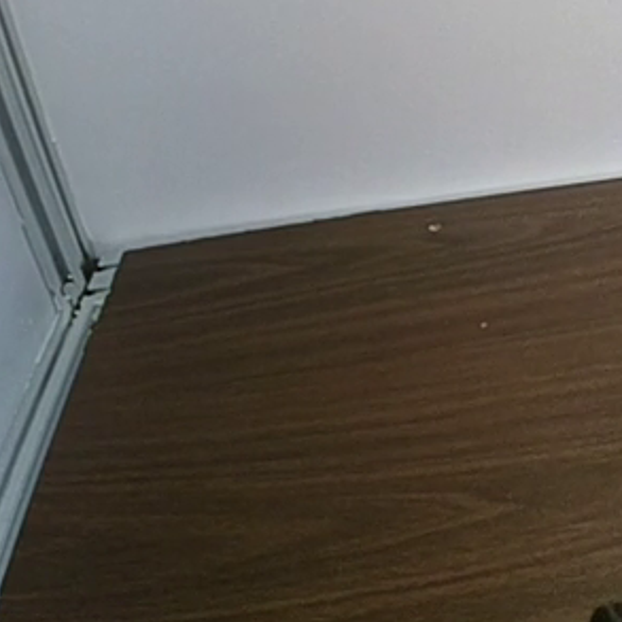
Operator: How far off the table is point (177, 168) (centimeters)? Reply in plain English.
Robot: Relative to the table, the height of point (177, 168) is 4.1 centimetres.
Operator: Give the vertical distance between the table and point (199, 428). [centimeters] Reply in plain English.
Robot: Relative to the table, the height of point (199, 428) is 0.0 centimetres.
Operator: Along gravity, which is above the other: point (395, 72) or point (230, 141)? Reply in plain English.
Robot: The one that's higher is point (395, 72).
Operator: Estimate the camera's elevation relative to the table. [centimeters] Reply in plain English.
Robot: The lens's height over the table is 21.4 centimetres.
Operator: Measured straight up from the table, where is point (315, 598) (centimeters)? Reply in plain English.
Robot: Point (315, 598) is 0.0 centimetres above the table.
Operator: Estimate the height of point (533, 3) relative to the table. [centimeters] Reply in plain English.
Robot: Measured up from the table, point (533, 3) is at 11.2 centimetres.
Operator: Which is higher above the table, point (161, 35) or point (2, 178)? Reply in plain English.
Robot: The one that's higher is point (161, 35).
